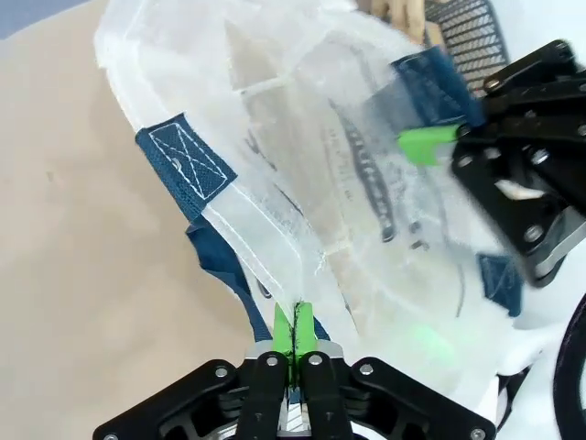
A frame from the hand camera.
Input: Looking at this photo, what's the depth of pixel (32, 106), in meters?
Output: It's about 0.265 meters away.
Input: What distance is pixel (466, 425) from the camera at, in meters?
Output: Around 0.071 meters.
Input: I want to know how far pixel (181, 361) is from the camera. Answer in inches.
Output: 15.2 inches from the camera.
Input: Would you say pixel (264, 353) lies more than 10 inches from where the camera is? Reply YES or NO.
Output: NO
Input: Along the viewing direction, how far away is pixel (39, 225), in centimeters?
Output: 29.1 centimeters, roughly.
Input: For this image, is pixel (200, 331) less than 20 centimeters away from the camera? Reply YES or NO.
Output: NO
